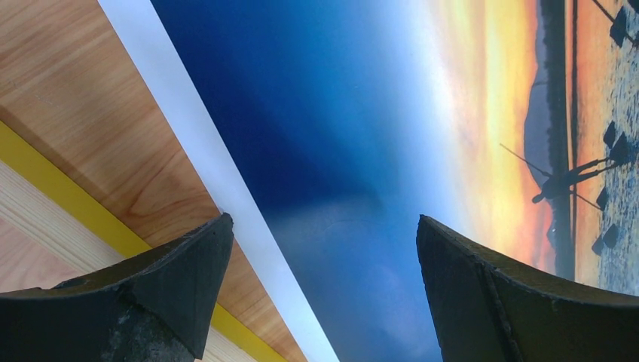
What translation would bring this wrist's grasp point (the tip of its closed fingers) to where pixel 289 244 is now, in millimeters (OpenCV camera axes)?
(-17, 13, 15)

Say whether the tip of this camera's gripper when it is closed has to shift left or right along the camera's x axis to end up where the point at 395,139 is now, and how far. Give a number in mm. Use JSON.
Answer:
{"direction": "right", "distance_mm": 35}

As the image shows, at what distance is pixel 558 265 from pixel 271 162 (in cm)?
19.8

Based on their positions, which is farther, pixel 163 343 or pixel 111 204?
pixel 111 204

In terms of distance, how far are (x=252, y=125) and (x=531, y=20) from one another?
0.444ft

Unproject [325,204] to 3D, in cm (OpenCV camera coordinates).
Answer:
(0.0, 1.0, 16.1)

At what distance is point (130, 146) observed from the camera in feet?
0.427

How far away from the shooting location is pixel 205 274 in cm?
11.7

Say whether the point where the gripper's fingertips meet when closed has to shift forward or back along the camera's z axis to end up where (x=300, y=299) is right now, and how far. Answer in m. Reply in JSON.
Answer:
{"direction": "forward", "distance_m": 0.028}

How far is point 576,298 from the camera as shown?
0.062 m

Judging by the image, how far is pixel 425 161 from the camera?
6.44 inches

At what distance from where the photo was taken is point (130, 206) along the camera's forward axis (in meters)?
0.137

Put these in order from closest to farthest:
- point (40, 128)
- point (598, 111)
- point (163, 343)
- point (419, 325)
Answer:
point (163, 343)
point (40, 128)
point (598, 111)
point (419, 325)

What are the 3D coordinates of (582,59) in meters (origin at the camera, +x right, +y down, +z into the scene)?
(0.125, -0.060, 0.157)

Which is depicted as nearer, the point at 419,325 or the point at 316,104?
the point at 316,104

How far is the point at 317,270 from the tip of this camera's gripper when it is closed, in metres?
0.038

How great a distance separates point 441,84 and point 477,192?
63 mm

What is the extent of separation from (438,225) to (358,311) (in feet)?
0.295

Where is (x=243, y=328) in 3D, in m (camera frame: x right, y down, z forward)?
(-0.044, 0.076, 0.171)

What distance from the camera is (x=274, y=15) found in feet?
0.416

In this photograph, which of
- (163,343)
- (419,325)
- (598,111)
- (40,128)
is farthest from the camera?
(419,325)

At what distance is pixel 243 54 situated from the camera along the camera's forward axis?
0.422 ft

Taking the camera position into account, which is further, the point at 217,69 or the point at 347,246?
the point at 347,246

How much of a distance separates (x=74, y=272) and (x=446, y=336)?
152 mm

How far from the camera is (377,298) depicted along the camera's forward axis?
19.2 centimetres

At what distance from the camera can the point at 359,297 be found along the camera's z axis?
0.188 m

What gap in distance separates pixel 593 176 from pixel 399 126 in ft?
0.411
